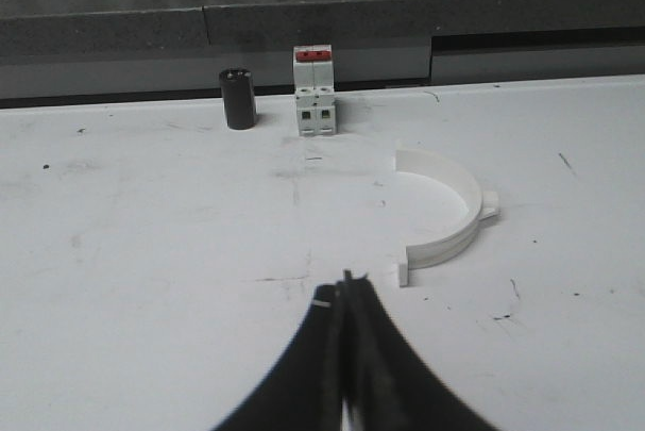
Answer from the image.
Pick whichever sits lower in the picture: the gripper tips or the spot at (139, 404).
The spot at (139, 404).
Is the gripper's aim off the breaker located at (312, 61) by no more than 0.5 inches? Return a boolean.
False
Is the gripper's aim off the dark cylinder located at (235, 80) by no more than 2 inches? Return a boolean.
False
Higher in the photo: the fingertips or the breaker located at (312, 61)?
The breaker located at (312, 61).
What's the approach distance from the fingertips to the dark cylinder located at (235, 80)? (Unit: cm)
37.8 centimetres.
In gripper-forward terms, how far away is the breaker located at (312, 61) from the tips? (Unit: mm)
373 millimetres.
